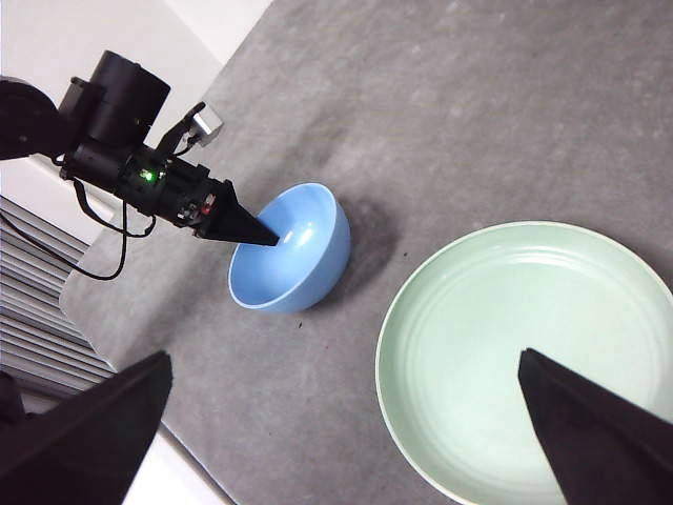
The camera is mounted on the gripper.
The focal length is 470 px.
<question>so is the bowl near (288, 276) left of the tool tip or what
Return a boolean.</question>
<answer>True</answer>
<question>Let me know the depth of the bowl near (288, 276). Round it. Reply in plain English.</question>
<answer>Its depth is about 0.48 m.</answer>
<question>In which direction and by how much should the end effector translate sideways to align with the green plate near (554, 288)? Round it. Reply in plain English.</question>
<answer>Best guess: 0.15 m to the right.</answer>
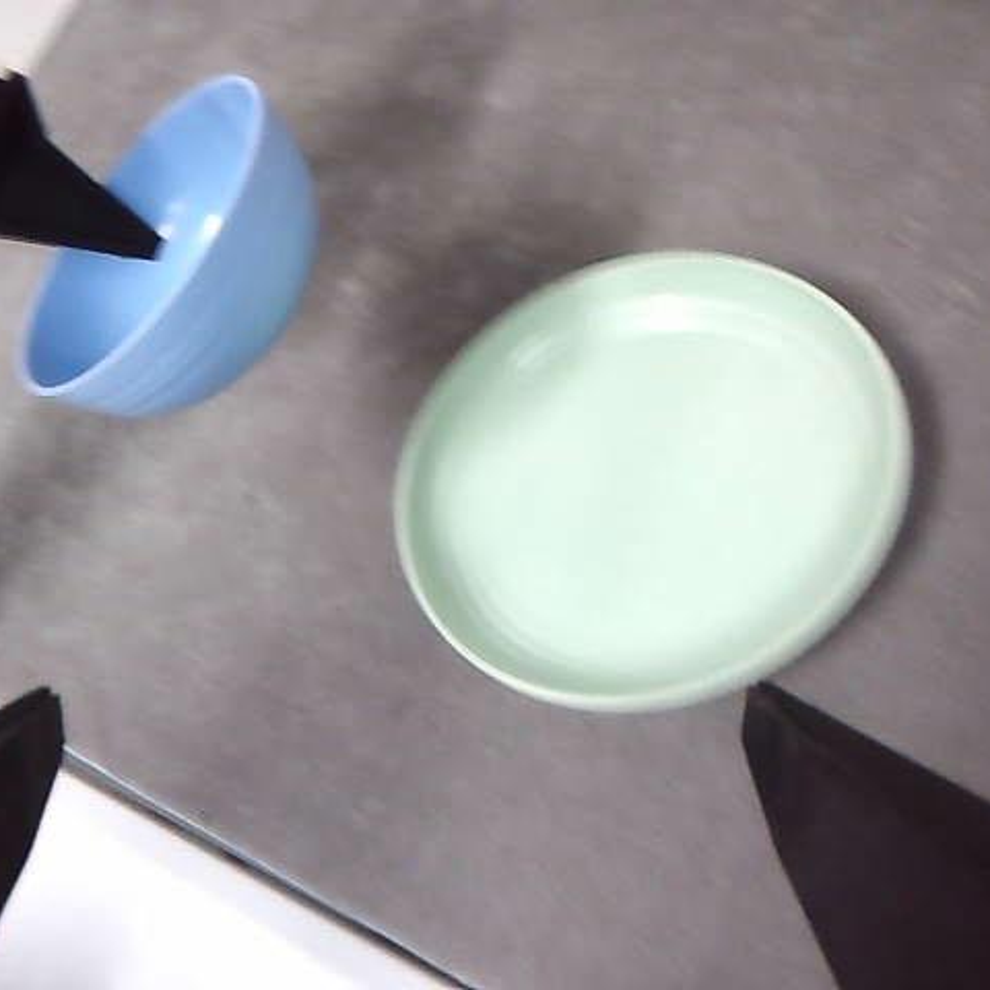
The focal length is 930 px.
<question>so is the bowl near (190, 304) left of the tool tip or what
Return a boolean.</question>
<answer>True</answer>
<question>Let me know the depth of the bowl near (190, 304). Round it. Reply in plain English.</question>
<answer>Its depth is about 0.30 m.</answer>
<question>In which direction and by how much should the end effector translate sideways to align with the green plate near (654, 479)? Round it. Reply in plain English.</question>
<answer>Best guess: 0.10 m to the right.</answer>
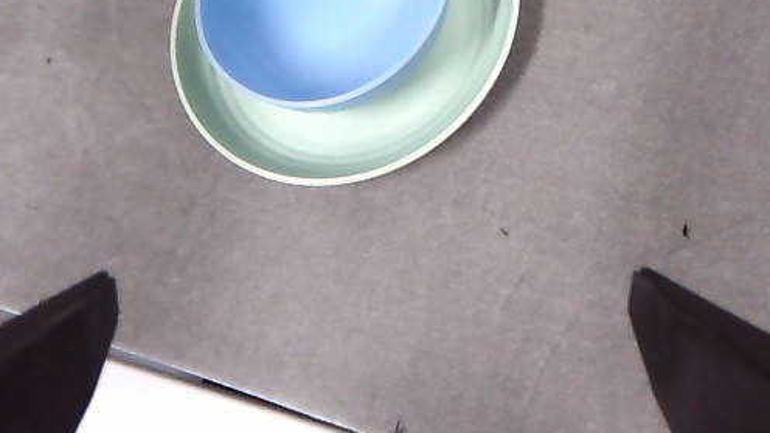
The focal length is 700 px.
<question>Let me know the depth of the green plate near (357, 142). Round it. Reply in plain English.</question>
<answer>Its depth is about 0.38 m.</answer>
